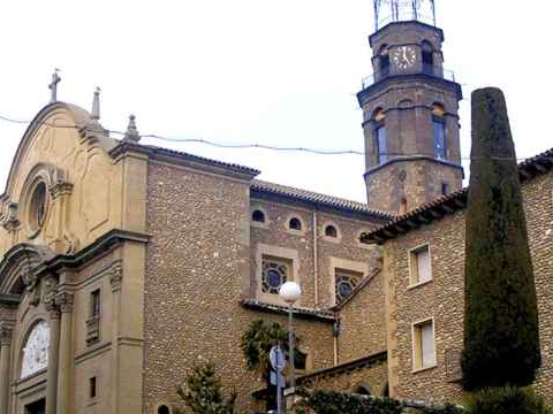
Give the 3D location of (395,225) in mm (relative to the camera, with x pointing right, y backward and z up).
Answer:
(3147, -32543, -502)

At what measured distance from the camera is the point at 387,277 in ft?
108

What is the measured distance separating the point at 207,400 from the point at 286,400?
11.6 meters

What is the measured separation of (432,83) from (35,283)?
20288 millimetres

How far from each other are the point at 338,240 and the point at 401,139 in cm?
964

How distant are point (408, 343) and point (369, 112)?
24.4m

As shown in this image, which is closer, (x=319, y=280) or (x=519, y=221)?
(x=519, y=221)

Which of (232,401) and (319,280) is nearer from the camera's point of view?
(232,401)

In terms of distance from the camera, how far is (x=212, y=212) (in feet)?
132

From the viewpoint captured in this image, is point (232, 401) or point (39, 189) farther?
point (39, 189)

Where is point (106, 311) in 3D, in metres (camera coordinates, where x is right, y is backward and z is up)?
(-5.30, -38.17, -3.25)

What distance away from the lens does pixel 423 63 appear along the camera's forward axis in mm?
54462

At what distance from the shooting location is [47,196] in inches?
1755

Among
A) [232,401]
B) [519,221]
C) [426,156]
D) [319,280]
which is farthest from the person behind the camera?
[426,156]

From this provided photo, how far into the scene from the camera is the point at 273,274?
42.2 metres

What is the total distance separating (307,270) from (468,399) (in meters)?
21.9

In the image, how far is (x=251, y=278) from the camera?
4093cm

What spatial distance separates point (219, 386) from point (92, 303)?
21.0 ft

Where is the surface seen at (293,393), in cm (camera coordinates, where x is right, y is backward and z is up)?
(32, -2335, -356)

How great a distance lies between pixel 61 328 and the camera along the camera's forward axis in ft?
133

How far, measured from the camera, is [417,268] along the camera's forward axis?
32.0m

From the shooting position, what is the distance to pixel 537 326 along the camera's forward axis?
2472 cm

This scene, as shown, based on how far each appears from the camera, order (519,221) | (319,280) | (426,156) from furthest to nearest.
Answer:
(426,156), (319,280), (519,221)
